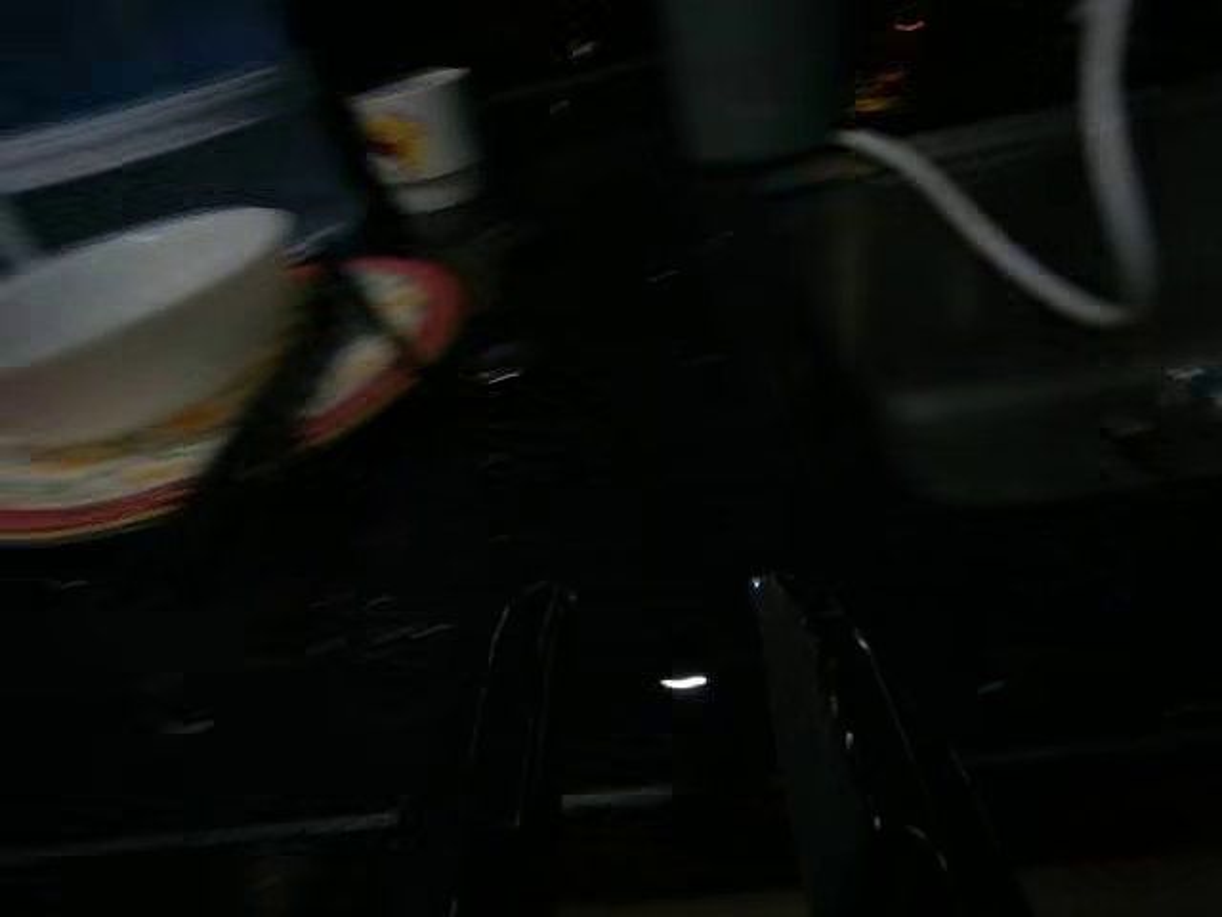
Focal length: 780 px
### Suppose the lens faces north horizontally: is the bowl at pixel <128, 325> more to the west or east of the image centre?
west

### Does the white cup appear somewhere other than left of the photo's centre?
no

